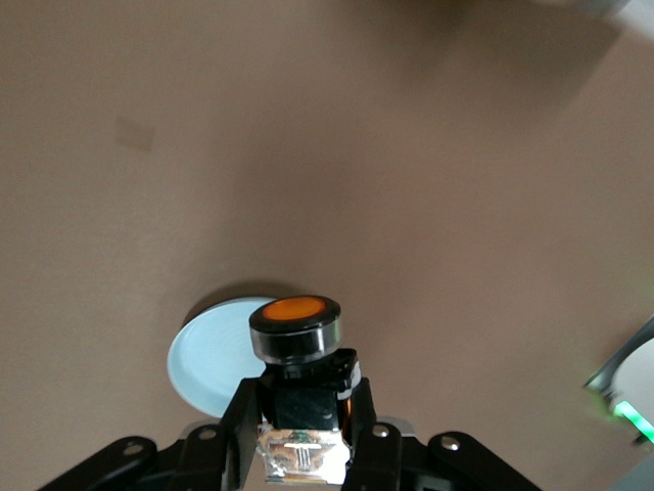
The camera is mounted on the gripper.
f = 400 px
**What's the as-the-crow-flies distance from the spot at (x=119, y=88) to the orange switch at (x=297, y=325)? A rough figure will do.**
28 centimeters

